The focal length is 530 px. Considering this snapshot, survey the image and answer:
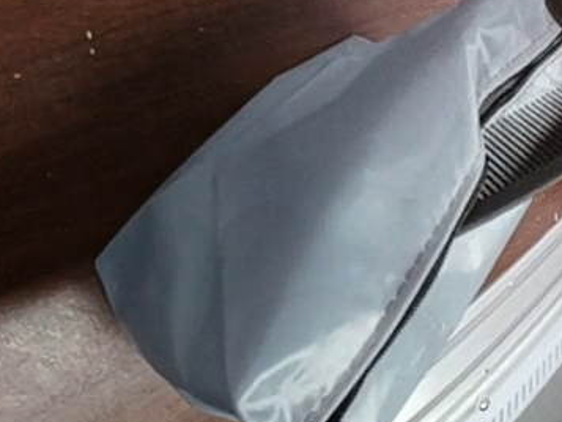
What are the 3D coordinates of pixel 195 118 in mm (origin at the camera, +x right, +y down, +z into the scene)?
(-31, -34, 193)

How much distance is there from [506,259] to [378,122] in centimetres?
25.1

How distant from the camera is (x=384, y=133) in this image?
0.119 meters

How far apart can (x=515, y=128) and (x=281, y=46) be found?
11.1cm

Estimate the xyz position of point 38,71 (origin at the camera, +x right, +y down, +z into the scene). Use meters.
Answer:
(-0.079, -0.046, 0.157)

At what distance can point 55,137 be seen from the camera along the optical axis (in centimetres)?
16.3

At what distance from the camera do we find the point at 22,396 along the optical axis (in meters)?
0.161

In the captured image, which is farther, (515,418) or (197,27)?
(515,418)

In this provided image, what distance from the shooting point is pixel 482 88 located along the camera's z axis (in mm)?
137

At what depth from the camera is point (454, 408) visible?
0.311 meters

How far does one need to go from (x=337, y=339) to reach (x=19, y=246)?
0.114 m

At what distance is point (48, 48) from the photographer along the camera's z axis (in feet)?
0.519

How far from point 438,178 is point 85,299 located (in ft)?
0.407

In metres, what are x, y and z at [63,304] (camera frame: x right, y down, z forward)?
(-0.074, 0.032, 0.169)

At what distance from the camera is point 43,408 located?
166mm

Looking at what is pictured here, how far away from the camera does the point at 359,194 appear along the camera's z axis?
0.110m

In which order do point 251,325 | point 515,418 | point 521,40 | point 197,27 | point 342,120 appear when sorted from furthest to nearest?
point 515,418 → point 197,27 → point 521,40 → point 342,120 → point 251,325

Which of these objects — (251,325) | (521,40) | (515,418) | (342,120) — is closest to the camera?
(251,325)

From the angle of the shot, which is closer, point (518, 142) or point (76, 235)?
point (518, 142)

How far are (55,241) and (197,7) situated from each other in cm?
10.1

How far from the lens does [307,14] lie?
0.220 meters

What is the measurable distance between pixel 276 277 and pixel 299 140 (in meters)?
0.041

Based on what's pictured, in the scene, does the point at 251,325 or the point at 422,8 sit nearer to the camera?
the point at 251,325
